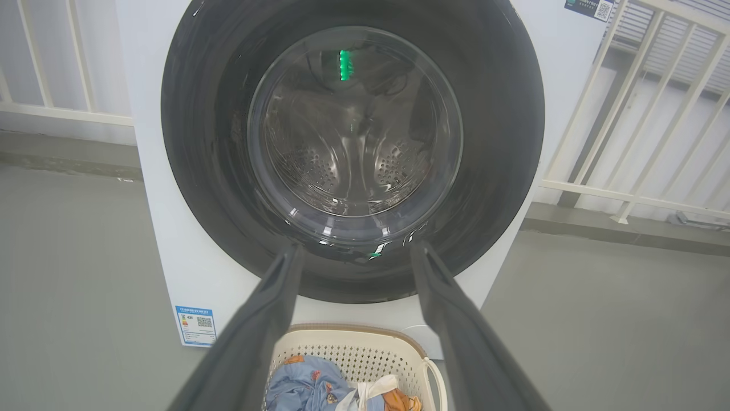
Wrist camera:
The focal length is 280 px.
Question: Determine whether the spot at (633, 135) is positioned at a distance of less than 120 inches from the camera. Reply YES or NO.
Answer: YES

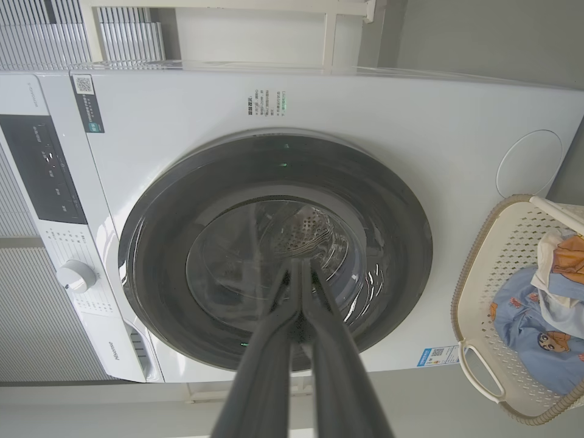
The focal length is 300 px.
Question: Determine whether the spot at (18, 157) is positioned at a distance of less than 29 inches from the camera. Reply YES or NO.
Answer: YES

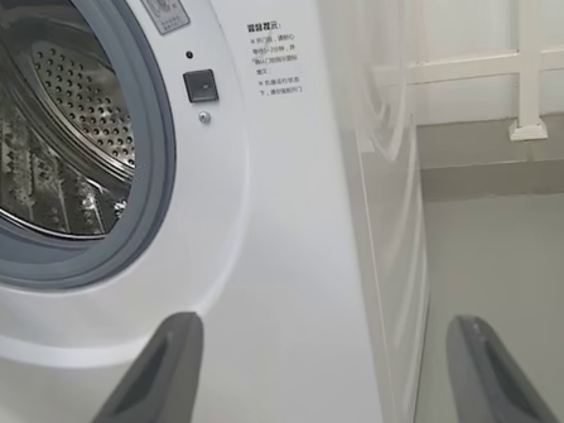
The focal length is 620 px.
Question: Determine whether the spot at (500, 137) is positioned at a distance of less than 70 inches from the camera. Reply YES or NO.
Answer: YES

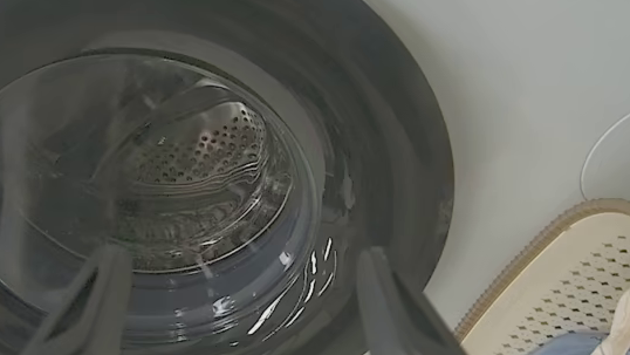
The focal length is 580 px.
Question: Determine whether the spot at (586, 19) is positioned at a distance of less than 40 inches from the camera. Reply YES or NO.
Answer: YES

